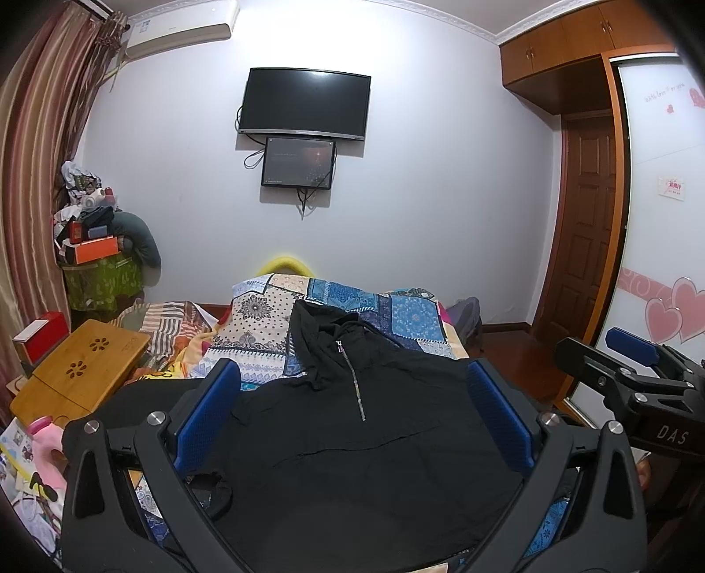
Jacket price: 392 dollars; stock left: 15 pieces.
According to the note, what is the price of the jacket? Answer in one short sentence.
The jacket's price is 392 dollars.
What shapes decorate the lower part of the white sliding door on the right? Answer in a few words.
Pink hearts
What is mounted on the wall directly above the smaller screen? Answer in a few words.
A larger black TV
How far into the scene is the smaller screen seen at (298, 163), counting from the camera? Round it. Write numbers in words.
one hundred thirty-nine centimetres
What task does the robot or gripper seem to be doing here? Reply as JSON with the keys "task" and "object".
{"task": "handling or folding a garment", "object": "black top with a zip"}
